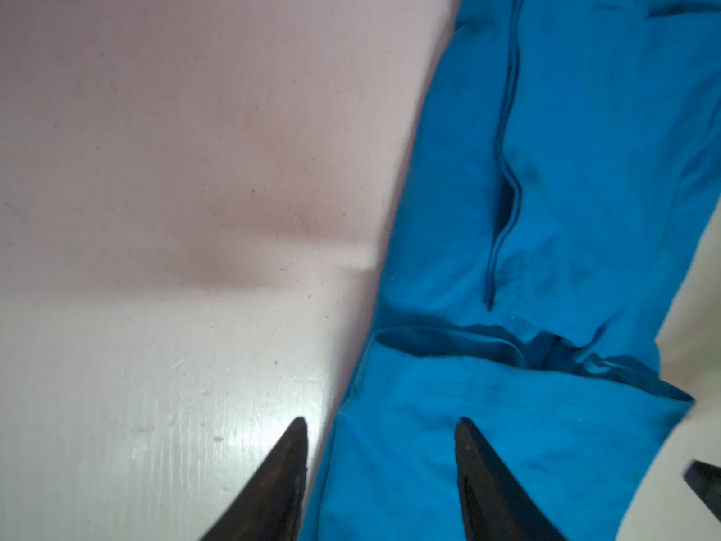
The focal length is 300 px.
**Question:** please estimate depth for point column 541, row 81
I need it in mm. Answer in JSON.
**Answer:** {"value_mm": 137}

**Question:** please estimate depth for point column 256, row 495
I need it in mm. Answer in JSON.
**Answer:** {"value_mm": 69}

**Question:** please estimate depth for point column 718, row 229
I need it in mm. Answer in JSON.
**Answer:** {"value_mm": 223}

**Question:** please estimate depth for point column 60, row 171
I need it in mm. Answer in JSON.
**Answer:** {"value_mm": 112}

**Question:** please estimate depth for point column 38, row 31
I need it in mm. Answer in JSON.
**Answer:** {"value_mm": 105}

